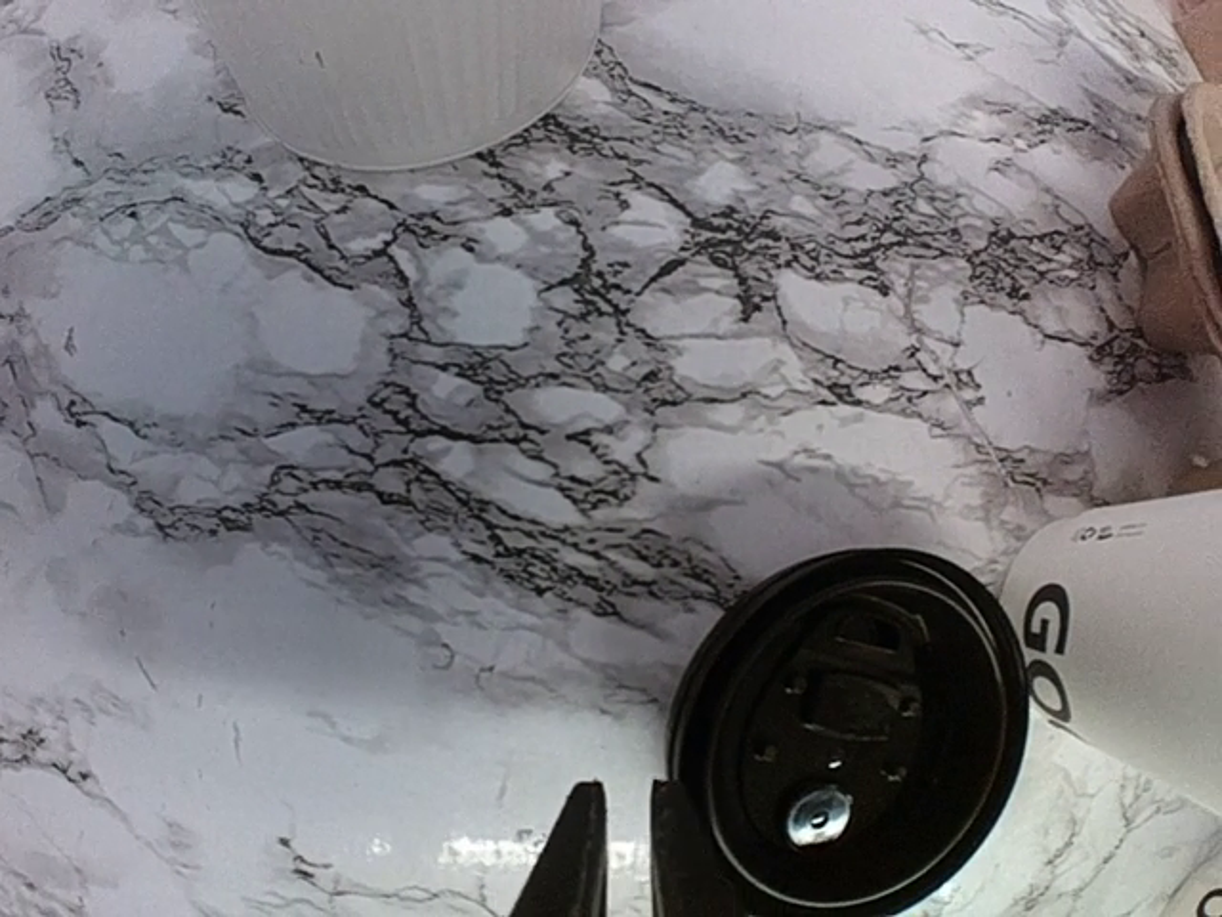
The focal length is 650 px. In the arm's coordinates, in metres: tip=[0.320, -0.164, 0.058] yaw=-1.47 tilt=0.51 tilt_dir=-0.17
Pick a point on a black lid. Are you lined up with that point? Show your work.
Black lid: at (850, 711)
Where the gripper would land: (596, 711)
Offset right in the picture ≈ 0.058 m
Offset up in the picture ≈ -0.001 m
Picture right, in the arm's axes = (cos(yaw), sin(yaw)) = (cos(-1.47), sin(-1.47)) = (0.101, -0.995)
Picture up, in the arm's axes = (-sin(yaw), cos(yaw)) = (0.995, 0.101)
Move = offset right × picture right + offset up × picture up = 0.058 × (0.101, -0.995) + (-0.001) × (0.995, 0.101) = (0.005, -0.058) m
New position = tip + move = (0.320, -0.164) + (0.005, -0.058) = (0.325, -0.222) m
Length of the move = √(0.005² + (-0.058)²) = 0.058 m
Lined up (within 0.02 m)? 0.058 ≥ 0.02, so no
